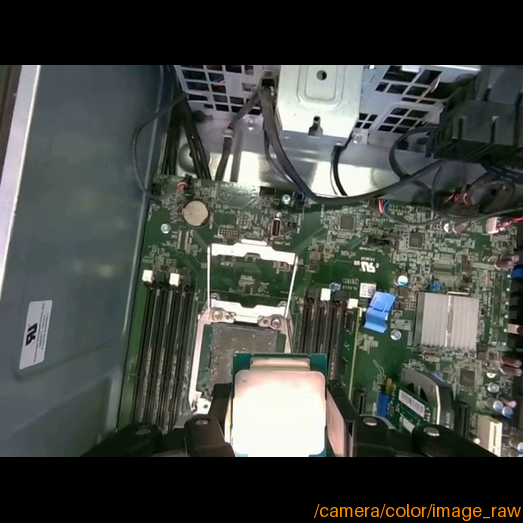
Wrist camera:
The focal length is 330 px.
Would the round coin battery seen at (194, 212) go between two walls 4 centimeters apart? Yes.
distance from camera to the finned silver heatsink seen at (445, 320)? 24.9 centimeters.
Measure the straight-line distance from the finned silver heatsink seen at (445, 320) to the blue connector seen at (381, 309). 4.9 centimeters.
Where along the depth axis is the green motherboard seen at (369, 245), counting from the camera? 26.4 centimeters.
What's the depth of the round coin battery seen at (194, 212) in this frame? 25.9 centimeters.
